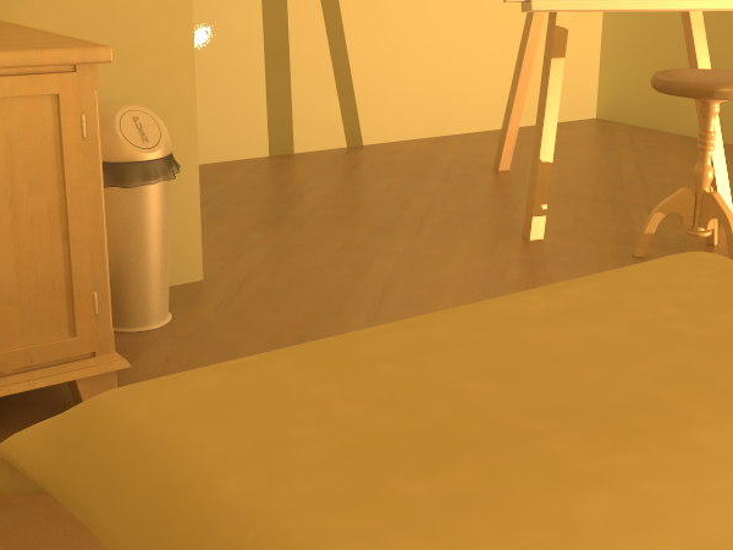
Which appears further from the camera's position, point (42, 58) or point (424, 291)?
point (424, 291)

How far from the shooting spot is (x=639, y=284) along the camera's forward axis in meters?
1.62

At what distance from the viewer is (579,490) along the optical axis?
3.33 feet

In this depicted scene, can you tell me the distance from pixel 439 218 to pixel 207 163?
1.24 metres

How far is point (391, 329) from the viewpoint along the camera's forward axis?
1426mm

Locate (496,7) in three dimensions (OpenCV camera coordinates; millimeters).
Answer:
(625, -1281, 5150)

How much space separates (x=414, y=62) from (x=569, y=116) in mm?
1080

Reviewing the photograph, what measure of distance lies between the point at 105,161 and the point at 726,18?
3.48 m

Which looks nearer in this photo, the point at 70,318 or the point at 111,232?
the point at 70,318

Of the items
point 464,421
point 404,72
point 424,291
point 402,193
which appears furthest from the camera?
point 404,72

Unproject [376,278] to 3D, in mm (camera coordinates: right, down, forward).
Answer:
(30, 8, 3031)

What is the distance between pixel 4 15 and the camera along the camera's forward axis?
8.30ft

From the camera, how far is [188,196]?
9.56ft

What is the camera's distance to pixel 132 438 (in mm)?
1139

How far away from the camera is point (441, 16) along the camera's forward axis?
4980 millimetres

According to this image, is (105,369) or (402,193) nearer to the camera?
(105,369)

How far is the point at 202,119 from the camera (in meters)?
4.43

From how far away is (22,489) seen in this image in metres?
1.30

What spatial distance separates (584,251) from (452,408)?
2.20m

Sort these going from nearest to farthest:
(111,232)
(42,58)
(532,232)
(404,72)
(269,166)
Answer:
(42,58), (111,232), (532,232), (269,166), (404,72)

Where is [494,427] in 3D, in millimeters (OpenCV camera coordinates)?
(136, 161, 1147)

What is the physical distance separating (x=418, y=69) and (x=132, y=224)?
2.70 metres

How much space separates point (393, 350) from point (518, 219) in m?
2.37
